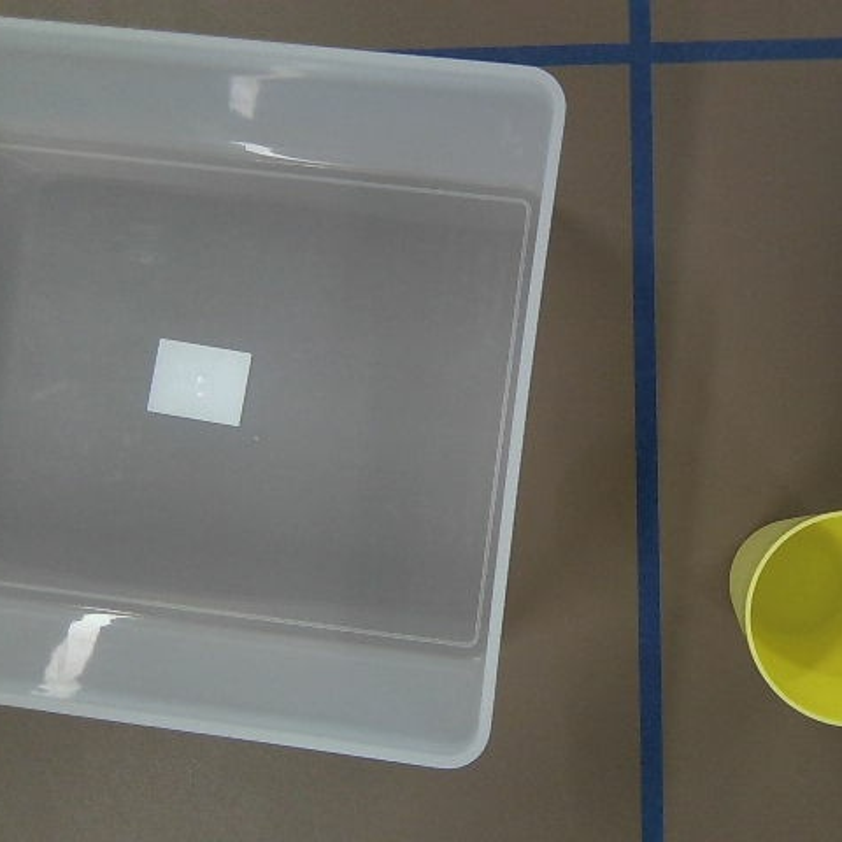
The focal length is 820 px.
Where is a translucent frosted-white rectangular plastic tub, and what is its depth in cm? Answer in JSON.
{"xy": [262, 255], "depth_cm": 38.5}
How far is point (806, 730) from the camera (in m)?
0.370
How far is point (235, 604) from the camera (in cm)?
37.9
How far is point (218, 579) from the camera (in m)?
0.380
